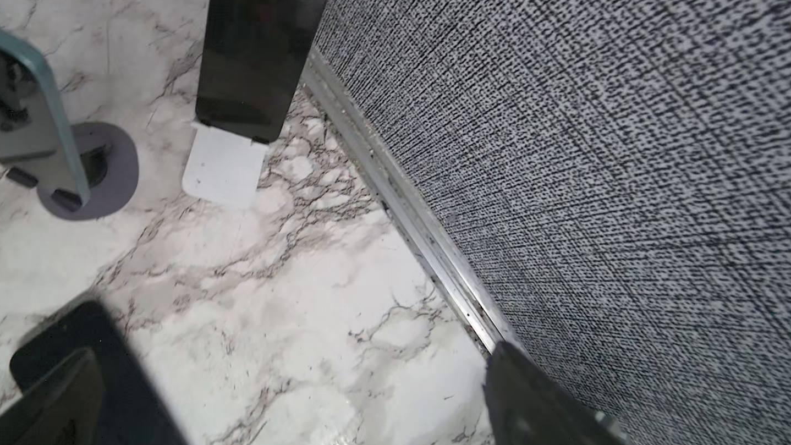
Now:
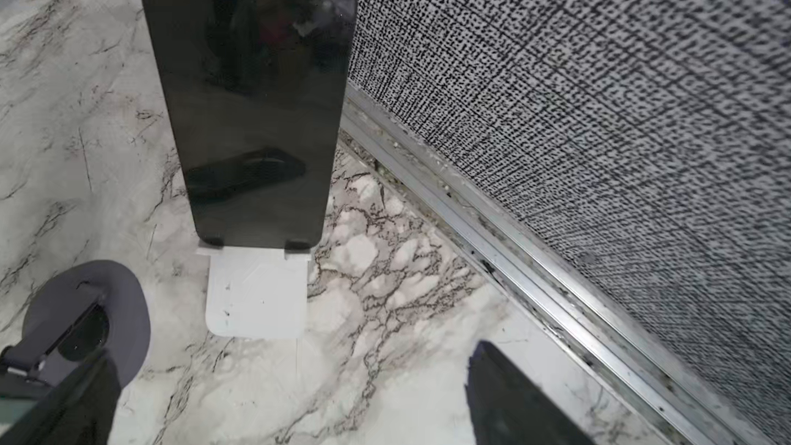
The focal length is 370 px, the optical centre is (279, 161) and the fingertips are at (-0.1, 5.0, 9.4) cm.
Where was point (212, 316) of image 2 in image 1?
[187, 180]
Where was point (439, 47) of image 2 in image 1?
[385, 39]
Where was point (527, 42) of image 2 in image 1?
[435, 47]
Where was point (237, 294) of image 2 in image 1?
[208, 170]
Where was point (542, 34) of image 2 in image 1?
[444, 44]
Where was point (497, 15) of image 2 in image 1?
[422, 24]
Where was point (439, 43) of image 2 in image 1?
[385, 37]
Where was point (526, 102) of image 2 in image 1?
[430, 90]
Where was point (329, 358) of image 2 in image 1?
[263, 229]
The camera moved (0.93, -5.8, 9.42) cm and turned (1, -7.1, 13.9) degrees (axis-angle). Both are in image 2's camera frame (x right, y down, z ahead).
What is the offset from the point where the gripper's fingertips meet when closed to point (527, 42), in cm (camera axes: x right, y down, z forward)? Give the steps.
Same point in image 1: (435, 47)
Lens distortion: small
With the camera's turn undone = (435, 47) rotated by (-1, 7.1, -13.9) degrees = (457, 6)
Disparity in x = 457 − 527 = -70 px
Pixels from centre = 457 − 279 = 178 px
Depth = (focal length × move right − pixels from centre × move ahead) / disparity = (370 × 0.93 − 178 × 9.42) / (-70) = (344.1 − 1676.76) / (-70) = -1332.66 / (-70) = 19.0 cm
Right of the camera ≈ 12.7 cm
Down from the camera ≈ -5.8 cm
From the fingertips = (right, down, depth) − fingertips = (12.7, -5.8, 19.0) − (-0.1, 5.0, 9.4) = (12.8, -10.8, 9.6) cm
If I closed now, would that point be between the fingertips? no
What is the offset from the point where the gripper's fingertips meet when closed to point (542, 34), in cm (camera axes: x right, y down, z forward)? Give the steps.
Same point in image 1: (444, 44)
Lens distortion: small
With the camera's turn undone = (444, 44) rotated by (-1, 7.1, -13.9) degrees = (466, 0)
Disparity in x = 466 − 542 = -76 px
Pixels from centre = 466 − 279 = 187 px
Depth = (focal length × move right − pixels from centre × move ahead) / disparity = (370 × 0.93 − 187 × 9.42) / (-76) = (344.1 − 1761.54) / (-76) = -1417.44 / (-76) = 18.7 cm
Right of the camera ≈ 13.4 cm
Down from the camera ≈ -6.0 cm
From the fingertips = (right, down, depth) − fingertips = (13.4, -6.0, 18.7) − (-0.1, 5.0, 9.4) = (13.5, -11.0, 9.3) cm
If I closed now, would that point be between the fingertips? no
